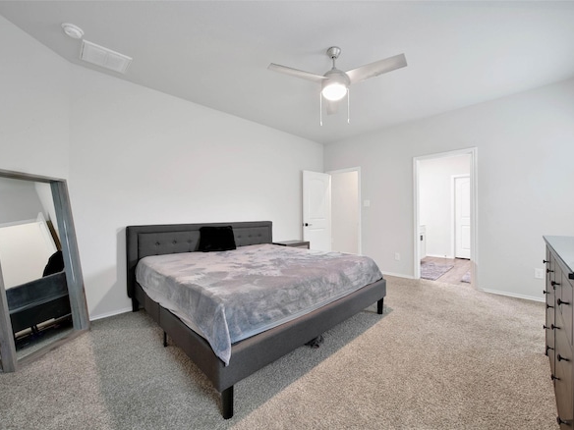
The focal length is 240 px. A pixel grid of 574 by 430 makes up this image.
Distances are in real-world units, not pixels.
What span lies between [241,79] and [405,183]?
10.5 feet

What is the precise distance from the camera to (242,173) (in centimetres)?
412

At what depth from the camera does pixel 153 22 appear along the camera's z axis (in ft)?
6.66

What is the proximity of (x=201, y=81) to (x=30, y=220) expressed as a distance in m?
2.24

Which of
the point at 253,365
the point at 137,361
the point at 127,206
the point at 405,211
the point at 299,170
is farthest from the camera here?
the point at 299,170

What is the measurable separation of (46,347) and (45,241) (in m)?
0.94

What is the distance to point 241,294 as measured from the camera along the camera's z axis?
1579 millimetres

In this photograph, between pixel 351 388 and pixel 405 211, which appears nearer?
pixel 351 388

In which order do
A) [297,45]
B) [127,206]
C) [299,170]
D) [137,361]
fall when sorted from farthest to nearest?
1. [299,170]
2. [127,206]
3. [297,45]
4. [137,361]

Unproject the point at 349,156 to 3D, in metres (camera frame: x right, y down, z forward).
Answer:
(1.33, -1.25, 5.11)

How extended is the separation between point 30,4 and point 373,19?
2.67m

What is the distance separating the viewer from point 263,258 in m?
2.79

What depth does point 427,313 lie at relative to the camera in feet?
9.04

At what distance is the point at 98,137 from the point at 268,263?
2415 millimetres

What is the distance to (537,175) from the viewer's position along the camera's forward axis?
3106 millimetres

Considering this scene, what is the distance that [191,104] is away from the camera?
347 cm

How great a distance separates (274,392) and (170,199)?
267cm

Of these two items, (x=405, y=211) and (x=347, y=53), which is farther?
(x=405, y=211)

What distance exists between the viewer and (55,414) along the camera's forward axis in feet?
4.65

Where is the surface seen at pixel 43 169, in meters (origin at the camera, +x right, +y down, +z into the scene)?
(-2.34, -0.44, 2.33)

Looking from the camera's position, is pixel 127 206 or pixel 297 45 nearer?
pixel 297 45

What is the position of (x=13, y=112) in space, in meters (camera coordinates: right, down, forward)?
(-2.36, -0.89, 2.09)

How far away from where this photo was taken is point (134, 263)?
2.88 m
